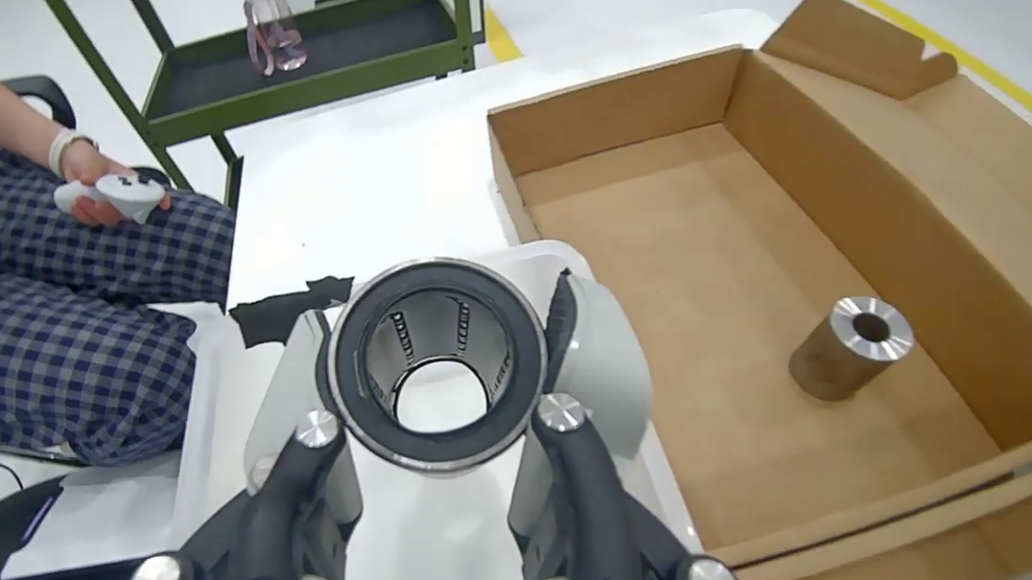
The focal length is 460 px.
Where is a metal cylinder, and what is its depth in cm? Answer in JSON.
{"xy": [865, 336], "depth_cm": 22.3}
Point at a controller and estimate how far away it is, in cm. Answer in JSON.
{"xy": [131, 195], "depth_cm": 51.8}
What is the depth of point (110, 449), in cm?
49.2
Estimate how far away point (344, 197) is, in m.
0.432
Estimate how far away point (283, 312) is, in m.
0.235
